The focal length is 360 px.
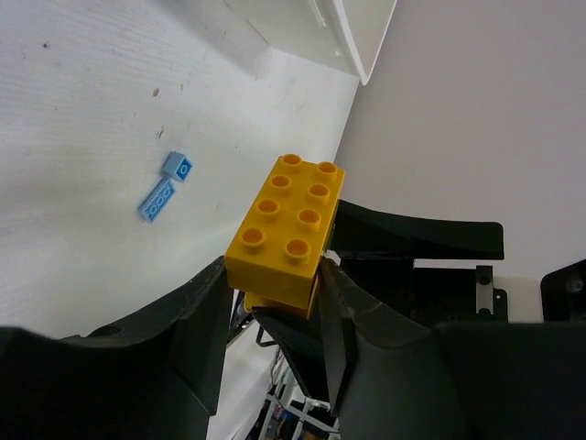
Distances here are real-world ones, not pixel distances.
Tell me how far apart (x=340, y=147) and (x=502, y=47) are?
1.144 feet

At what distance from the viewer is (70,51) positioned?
160mm

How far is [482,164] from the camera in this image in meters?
0.696

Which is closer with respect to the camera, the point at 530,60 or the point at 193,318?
the point at 193,318

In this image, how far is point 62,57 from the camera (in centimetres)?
15.8

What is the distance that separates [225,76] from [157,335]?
253 mm

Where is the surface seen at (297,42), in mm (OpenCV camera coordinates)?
(2, -139, 272)

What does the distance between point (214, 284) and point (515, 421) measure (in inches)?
3.58

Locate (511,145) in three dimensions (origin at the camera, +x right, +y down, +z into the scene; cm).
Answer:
(41.0, -15.1, 67.3)

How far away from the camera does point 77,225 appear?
19.8 cm

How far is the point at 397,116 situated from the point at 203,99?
1.840 feet

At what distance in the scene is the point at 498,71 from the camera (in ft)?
2.160

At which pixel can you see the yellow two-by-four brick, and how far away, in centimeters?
(286, 230), 13.6 centimeters

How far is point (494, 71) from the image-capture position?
66.1 centimetres

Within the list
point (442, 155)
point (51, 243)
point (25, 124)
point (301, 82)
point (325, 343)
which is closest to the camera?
point (325, 343)

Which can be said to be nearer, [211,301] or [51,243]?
[211,301]

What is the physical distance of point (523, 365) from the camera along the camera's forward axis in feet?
0.105

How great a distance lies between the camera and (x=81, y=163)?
0.611ft
